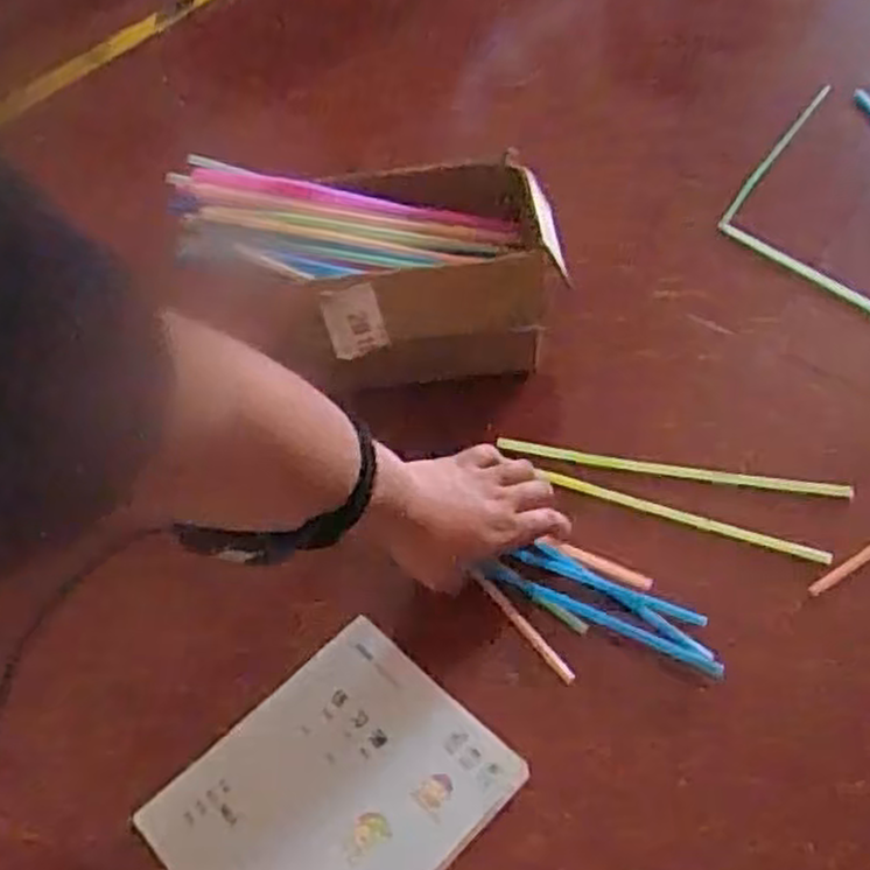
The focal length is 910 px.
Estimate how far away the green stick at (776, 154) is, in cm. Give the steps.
Endpoints: (827, 85), (718, 226)
Physical size ≈ 18.0 cm
Apparent size = √((827 − 718)² + (226 − 85)²) = 178 px
Depth = focal length × physical size ÷ apparent size = 910 × 18.0 ÷ 178 = 92.0 cm
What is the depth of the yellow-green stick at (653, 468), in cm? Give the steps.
Endpoints: (495, 444), (853, 496)
Physical size ≈ 27.2 cm
Apparent size = √((853 − 495)² + (496 − 444)²) = 362 px
Depth = focal length × physical size ÷ apparent size = 910 × 27.2 ÷ 362 = 68.4 cm
